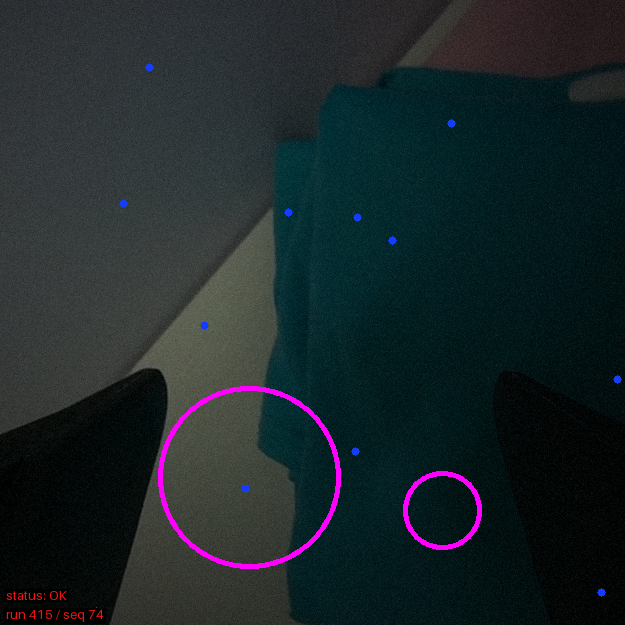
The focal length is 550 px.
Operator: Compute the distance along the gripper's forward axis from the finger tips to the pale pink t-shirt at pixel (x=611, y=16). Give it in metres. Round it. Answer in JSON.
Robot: {"estimate_m": 0.11}
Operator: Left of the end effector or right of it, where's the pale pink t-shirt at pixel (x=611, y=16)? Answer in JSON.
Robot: {"estimate": "right"}
